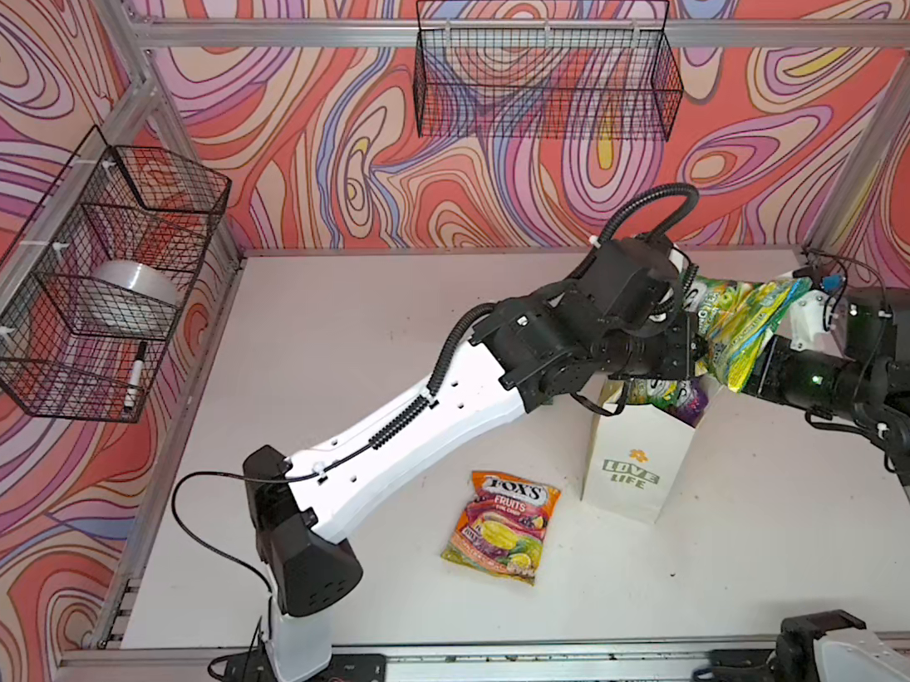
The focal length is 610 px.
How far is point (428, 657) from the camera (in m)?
0.78
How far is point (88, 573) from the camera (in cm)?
82.0
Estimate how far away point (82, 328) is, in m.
0.77
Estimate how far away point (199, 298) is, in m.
1.16
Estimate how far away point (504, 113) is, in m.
1.06
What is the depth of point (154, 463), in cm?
98.7
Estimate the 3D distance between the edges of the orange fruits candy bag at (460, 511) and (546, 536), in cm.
12.6
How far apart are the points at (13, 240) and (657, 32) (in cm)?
87.0
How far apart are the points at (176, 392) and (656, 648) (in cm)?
86.4
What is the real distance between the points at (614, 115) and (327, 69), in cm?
48.4
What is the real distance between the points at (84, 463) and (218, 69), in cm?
62.6
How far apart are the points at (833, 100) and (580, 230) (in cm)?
49.8
